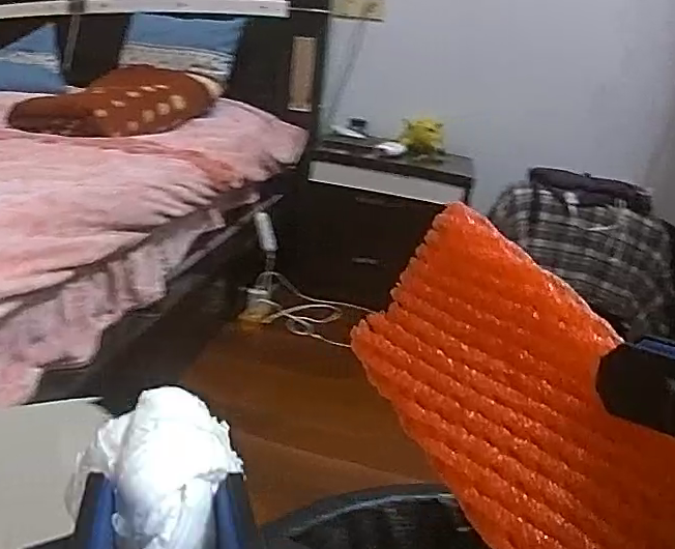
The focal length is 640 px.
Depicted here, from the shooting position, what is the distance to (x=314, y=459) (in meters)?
1.252

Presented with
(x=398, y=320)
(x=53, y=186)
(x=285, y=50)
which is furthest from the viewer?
(x=285, y=50)

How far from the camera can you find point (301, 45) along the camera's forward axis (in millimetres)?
2112

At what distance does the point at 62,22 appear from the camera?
7.253 ft

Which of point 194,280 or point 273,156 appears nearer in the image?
point 194,280

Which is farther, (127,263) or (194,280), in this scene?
(194,280)

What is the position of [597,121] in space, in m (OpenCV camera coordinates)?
(0.929, -0.532, 2.050)

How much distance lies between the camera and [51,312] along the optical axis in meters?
0.900

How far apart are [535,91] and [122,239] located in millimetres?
1568

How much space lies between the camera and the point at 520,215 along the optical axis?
1928mm

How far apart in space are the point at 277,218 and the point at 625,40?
137.9cm

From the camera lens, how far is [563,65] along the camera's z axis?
6.635 ft

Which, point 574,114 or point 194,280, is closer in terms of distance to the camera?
point 194,280

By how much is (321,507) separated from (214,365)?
119.2cm

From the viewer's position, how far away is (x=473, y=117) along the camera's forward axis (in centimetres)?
213.5

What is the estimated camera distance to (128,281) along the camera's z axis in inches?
44.91

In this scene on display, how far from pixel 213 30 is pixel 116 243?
50.20 inches

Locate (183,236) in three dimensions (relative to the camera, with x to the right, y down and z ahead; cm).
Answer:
(-33.3, -8.5, 136.6)

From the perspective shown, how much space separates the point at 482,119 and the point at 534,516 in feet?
6.922

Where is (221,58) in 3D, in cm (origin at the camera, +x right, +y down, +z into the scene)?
(-35.3, -71.8, 200.6)

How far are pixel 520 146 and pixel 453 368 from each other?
209.1 centimetres

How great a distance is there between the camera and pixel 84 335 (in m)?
1.000

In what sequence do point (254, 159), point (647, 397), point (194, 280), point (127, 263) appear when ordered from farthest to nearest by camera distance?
point (254, 159) → point (194, 280) → point (127, 263) → point (647, 397)
